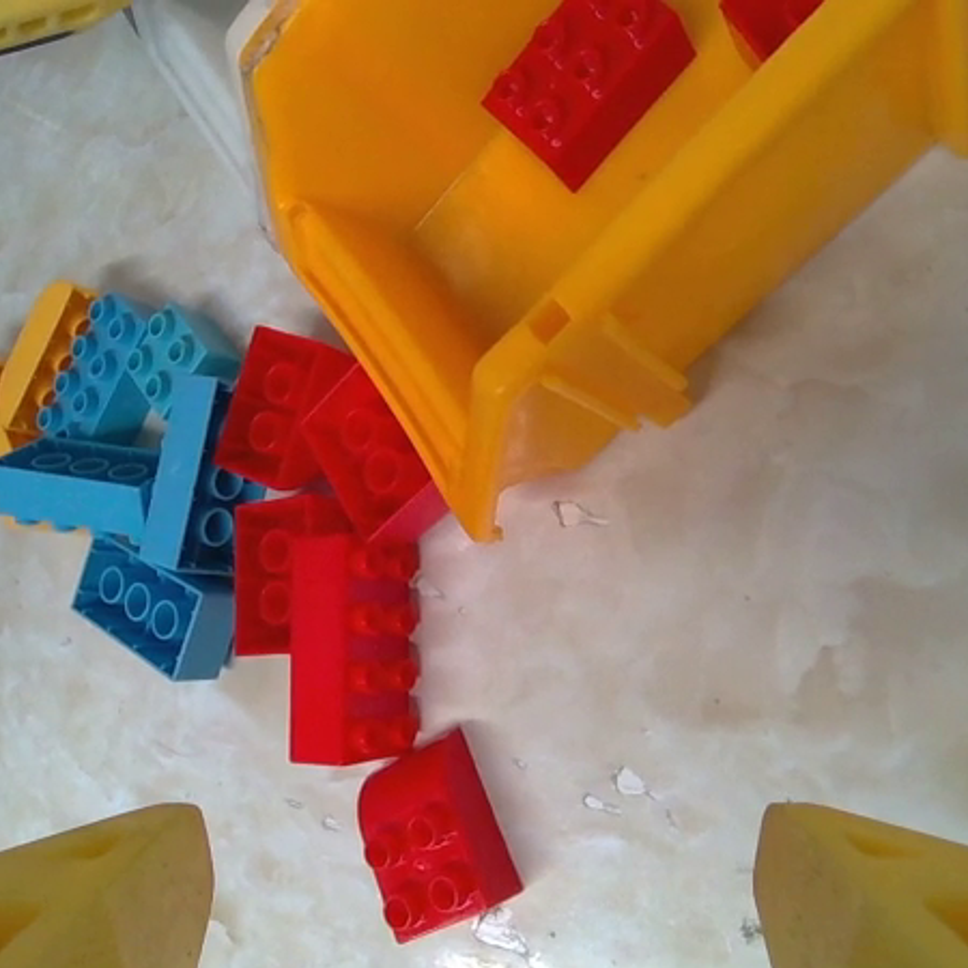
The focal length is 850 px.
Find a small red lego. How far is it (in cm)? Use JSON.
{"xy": [356, 614], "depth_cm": 23.4}
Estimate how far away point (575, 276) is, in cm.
15.4
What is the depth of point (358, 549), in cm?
23.8
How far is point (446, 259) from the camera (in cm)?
26.2
